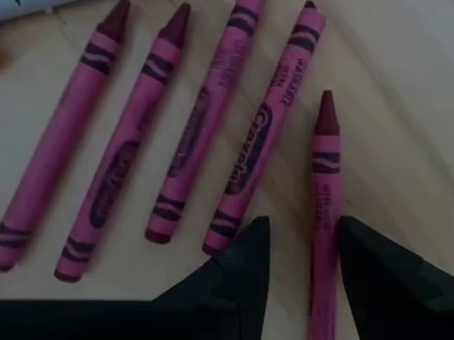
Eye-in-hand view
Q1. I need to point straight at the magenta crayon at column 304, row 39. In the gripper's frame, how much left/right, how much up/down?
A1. The gripper should go 1 mm left and 57 mm up.

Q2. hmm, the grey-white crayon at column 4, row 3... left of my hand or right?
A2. I'd say left.

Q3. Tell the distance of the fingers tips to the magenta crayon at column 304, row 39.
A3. Roughly 58 mm.

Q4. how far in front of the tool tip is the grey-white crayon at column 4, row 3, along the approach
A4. 12 mm in the pointing direction.

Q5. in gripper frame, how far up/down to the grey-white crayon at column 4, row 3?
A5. Move 67 mm up.

